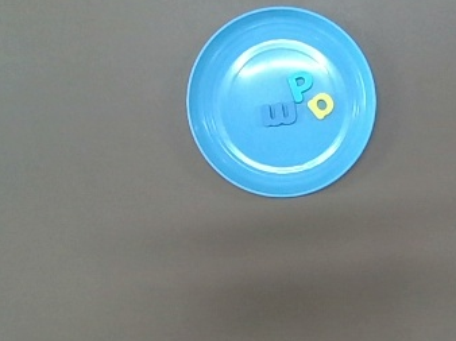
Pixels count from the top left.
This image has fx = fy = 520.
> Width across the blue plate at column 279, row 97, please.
~7.8 inches
